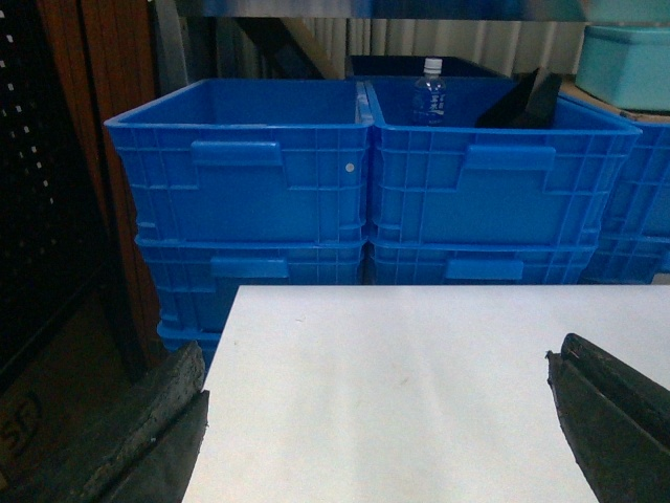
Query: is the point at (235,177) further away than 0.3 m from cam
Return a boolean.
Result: True
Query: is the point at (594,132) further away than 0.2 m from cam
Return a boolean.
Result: True
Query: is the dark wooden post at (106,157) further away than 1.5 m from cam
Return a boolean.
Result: False
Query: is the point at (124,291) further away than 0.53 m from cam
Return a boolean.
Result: True
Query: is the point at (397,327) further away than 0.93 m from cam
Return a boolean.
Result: False
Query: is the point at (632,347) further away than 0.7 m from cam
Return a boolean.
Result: False
